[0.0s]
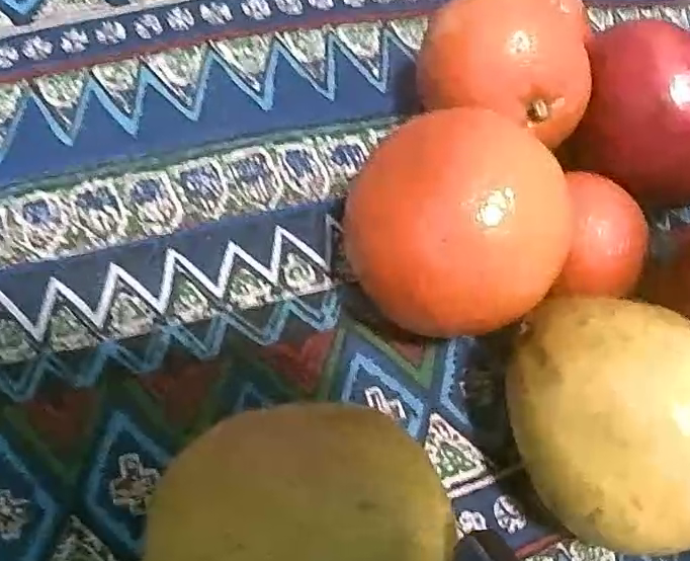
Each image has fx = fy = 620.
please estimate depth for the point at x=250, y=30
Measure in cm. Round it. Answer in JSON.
{"value_cm": 23}
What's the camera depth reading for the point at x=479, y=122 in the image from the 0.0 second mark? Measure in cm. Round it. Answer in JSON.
{"value_cm": 16}
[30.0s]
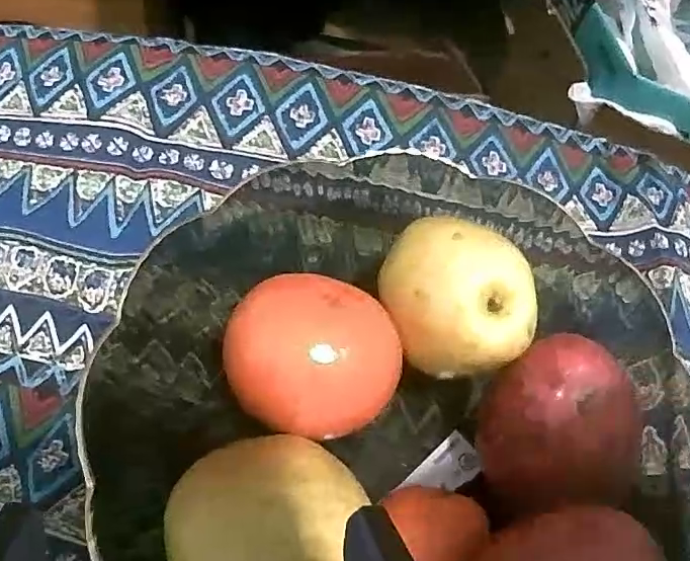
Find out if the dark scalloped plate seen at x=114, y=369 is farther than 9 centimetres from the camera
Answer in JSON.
{"value": true}
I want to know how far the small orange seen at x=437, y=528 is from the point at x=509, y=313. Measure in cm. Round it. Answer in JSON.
{"value_cm": 8}
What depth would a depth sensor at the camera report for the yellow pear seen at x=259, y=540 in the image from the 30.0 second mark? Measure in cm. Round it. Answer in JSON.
{"value_cm": 16}
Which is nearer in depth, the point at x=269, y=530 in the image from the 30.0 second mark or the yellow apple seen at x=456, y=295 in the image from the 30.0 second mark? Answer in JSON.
{"value": "point at x=269, y=530 in the image from the 30.0 second mark"}
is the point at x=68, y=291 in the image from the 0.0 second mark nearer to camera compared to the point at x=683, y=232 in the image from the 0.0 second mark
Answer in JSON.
{"value": true}
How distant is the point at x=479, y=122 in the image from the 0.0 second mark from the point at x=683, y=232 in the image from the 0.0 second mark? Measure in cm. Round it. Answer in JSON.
{"value_cm": 14}
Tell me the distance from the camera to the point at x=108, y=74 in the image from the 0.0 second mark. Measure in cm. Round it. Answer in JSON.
{"value_cm": 21}
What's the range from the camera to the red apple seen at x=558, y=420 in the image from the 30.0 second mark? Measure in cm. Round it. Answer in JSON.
{"value_cm": 20}
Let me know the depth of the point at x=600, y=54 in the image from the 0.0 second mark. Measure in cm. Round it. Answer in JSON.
{"value_cm": 20}
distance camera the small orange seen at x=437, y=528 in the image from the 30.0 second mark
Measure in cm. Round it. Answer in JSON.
{"value_cm": 19}
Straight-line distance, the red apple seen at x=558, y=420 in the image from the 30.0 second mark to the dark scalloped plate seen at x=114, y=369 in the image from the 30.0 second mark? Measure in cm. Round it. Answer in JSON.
{"value_cm": 16}
